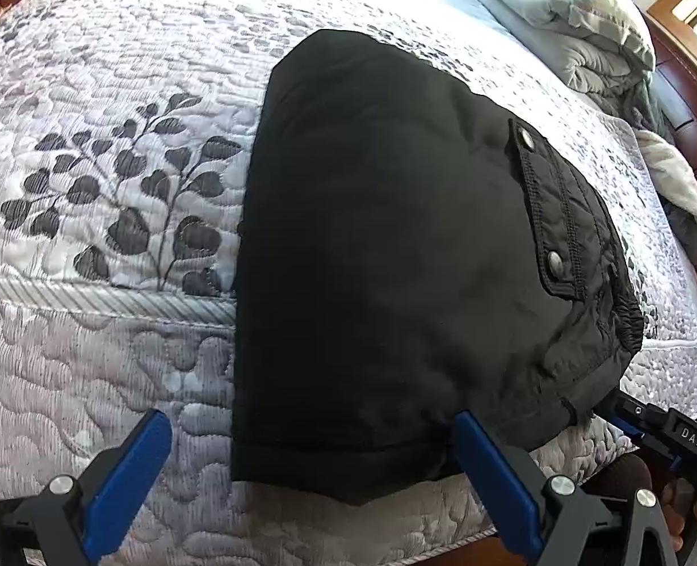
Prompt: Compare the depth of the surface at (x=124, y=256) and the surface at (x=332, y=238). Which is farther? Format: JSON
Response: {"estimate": "surface at (x=124, y=256)"}

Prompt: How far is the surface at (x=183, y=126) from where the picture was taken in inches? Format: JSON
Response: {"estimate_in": 8.1}

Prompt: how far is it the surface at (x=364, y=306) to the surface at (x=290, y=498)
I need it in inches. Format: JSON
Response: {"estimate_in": 4.2}

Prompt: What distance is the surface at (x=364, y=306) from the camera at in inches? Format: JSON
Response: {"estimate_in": 4.5}

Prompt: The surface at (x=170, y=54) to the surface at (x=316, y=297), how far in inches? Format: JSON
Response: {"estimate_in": 11.3}

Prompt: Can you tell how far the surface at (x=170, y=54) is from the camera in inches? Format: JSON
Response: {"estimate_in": 9.4}

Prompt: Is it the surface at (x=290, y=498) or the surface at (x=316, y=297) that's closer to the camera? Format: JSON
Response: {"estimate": "surface at (x=316, y=297)"}

